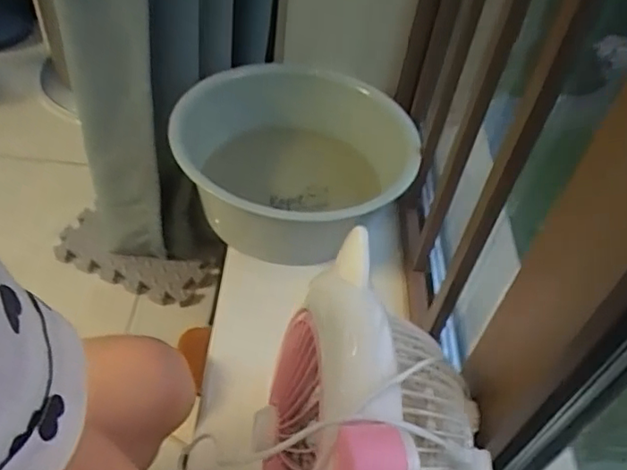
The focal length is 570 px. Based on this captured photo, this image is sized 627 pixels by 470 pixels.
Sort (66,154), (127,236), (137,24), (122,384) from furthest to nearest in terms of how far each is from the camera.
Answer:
1. (66,154)
2. (127,236)
3. (137,24)
4. (122,384)

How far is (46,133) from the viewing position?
1.296m

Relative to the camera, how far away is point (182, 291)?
1009mm

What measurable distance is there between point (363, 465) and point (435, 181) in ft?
1.708

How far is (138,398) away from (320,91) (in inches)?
17.85

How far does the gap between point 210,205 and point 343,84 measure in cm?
24.5

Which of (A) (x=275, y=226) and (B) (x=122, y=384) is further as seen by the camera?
(A) (x=275, y=226)

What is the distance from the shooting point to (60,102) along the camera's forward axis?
1.296 m

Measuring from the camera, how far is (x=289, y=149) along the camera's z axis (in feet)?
2.620

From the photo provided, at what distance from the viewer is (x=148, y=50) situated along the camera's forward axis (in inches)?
26.68

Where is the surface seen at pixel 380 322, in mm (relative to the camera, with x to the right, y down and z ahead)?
(46, 60, 395)

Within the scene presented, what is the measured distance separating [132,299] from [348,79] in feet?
1.808

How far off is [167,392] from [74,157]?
2.928 feet

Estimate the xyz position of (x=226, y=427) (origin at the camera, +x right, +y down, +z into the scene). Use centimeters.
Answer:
(-8.4, 18.6, 55.5)

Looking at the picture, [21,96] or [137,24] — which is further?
[21,96]

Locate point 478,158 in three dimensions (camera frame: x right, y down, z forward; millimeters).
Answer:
(190, -88, 662)

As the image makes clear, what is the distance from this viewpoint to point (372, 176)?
2.464ft

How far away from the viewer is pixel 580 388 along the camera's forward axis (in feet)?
1.132

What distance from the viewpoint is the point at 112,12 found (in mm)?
642

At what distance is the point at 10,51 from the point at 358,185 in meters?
1.023

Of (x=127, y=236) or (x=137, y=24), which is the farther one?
(x=127, y=236)

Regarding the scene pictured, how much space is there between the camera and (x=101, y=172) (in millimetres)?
843

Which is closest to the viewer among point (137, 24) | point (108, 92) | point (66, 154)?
point (137, 24)
